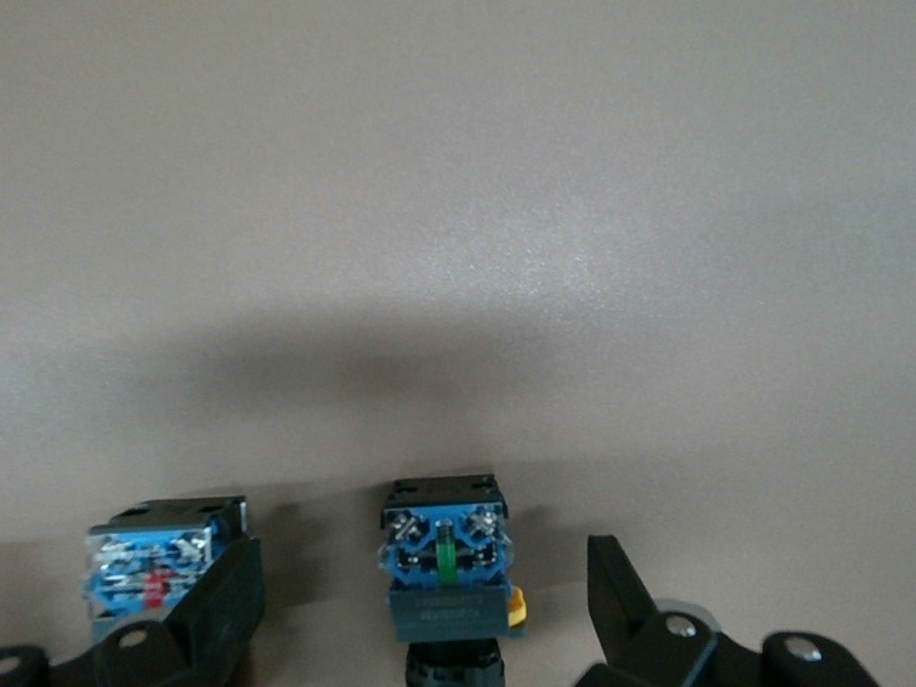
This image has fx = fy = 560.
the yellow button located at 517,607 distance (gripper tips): 3.2 cm
